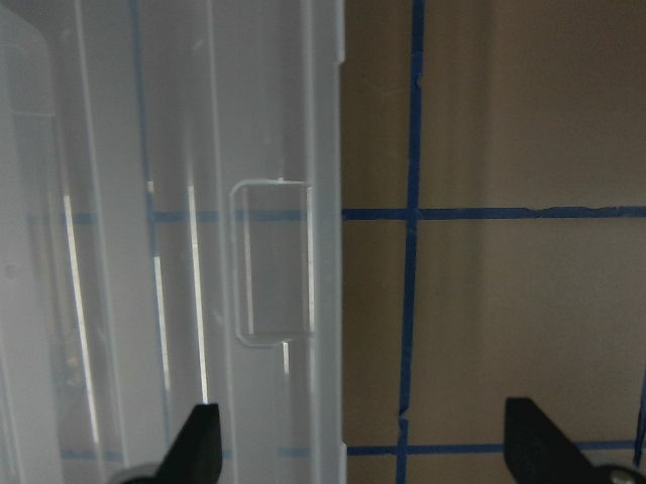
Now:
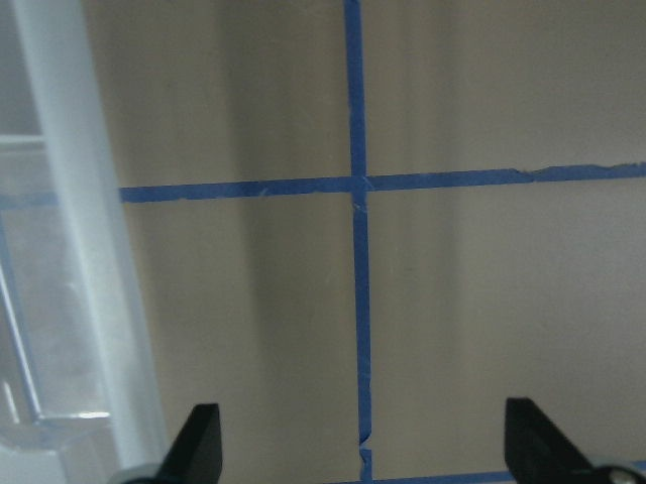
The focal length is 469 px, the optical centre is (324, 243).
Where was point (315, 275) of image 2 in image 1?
[375, 280]
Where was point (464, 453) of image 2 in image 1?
[481, 427]
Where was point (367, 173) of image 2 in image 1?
[419, 207]
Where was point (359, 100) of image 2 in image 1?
[416, 154]
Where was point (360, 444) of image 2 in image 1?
[400, 415]
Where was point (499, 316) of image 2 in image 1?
[511, 317]
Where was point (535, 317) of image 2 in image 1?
[539, 320]
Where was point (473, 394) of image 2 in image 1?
[490, 379]
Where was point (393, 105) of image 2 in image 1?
[440, 159]
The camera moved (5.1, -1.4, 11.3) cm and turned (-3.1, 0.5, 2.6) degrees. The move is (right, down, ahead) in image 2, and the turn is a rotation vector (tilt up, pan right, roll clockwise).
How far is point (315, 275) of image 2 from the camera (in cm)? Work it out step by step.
Match in image 1: (375, 280)
Lens distortion: small
Without the rotation = (375, 280) rotated by (3.1, -0.5, -2.6) degrees = (372, 252)
Shift in x = 372 - 315 = 57 px
Pixels from centre = 372 - 324 = 48 px
Depth = (focal length · move right - pixels from centre · move ahead) / shift = (469 · 5.1 - 48 · 11.3) / 57 = (2391.9 - 542.4) / 57 = 1849.5 / 57 = 32.4 cm
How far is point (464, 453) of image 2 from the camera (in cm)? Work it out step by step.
Match in image 1: (481, 427)
Lens distortion: small
Without the rotation = (481, 427) rotated by (3.1, -0.5, -2.6) degrees = (481, 391)
Shift in y = 391 - 453 = -62 px
Pixels from centre = 391 - 243 = 148 px
Depth = (focal length · move down - pixels from centre · move ahead) / shift = (469 · (-1.4) - 148 · 11.3) / (-62) = (-656.6 - 1672.4) / (-62) = -2329 / (-62) = 37.6 cm
